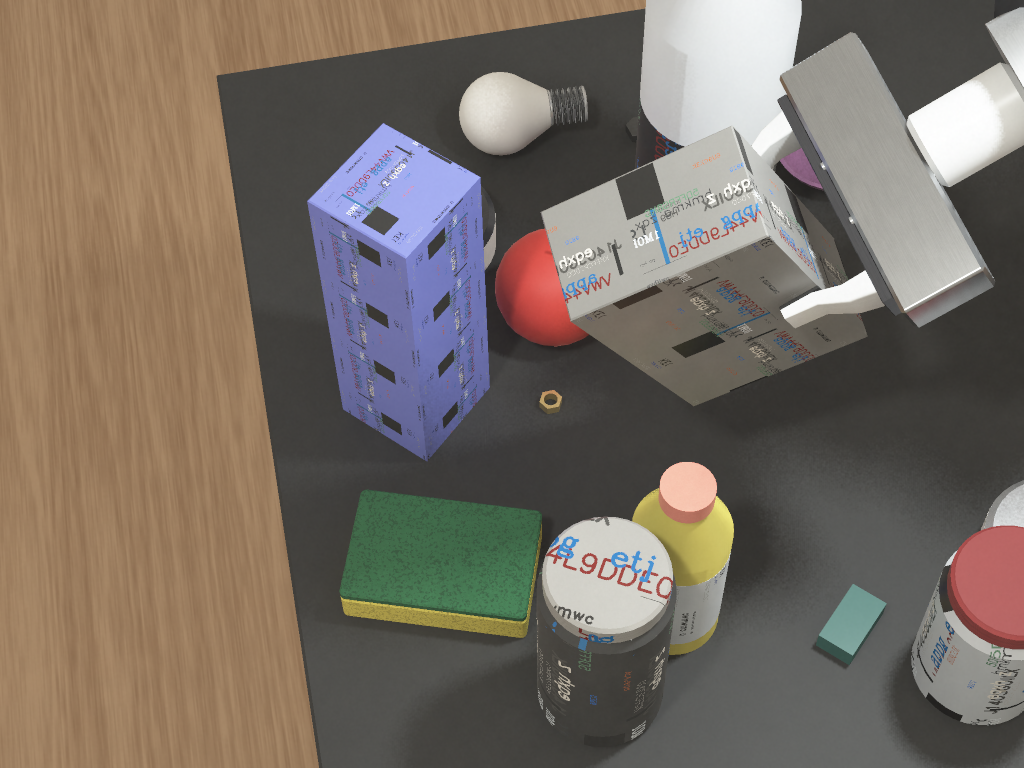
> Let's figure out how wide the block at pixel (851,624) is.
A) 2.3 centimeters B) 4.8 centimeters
A
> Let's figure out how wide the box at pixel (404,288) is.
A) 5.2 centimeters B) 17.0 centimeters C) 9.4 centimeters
C
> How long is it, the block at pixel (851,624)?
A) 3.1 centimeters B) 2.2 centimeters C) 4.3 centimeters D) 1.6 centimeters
C
